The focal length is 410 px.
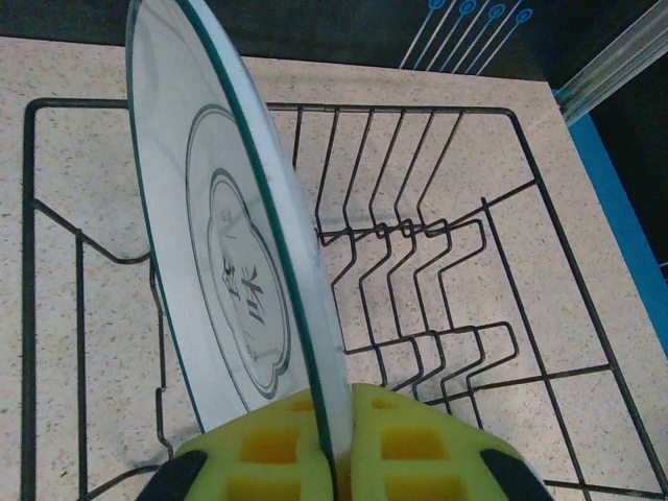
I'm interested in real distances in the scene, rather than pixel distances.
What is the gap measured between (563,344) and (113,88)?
48.7cm

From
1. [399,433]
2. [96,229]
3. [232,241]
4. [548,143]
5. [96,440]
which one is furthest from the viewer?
[548,143]

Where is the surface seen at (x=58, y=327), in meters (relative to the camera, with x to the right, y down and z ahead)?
(-0.192, 0.050, 0.280)

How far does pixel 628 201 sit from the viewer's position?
529 millimetres

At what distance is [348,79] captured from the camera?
0.443 meters

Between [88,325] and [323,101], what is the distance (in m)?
0.295

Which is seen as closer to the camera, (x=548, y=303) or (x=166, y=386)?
(x=166, y=386)

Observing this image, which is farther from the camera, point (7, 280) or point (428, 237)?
point (428, 237)

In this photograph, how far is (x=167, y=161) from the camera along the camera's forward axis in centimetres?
17.1

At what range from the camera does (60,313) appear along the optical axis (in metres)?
0.283

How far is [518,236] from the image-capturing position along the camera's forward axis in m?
0.438

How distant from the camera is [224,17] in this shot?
0.368 metres

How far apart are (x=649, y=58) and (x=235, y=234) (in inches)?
22.90

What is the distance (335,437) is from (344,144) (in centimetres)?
37.3

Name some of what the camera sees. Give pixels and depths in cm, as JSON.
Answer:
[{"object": "green-ringed white plate", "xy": [224, 281], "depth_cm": 16.6}]

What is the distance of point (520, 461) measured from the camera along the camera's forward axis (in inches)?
2.34

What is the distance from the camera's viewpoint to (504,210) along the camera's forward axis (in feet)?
1.461

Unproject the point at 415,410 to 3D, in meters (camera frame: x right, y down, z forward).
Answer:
(0.015, 0.029, 0.075)
